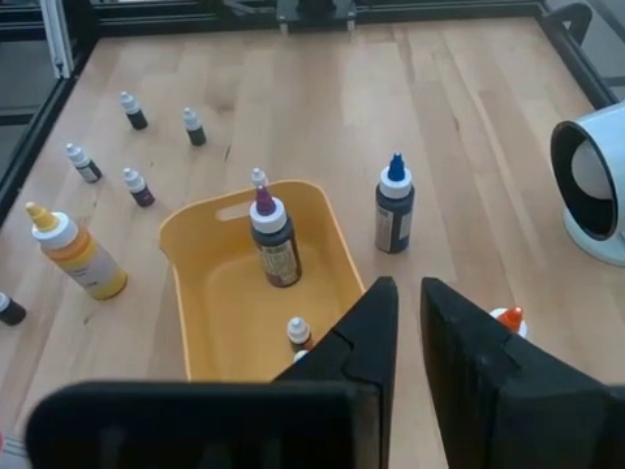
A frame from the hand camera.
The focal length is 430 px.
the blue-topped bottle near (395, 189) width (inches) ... 1.2
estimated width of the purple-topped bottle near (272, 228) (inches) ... 1.2
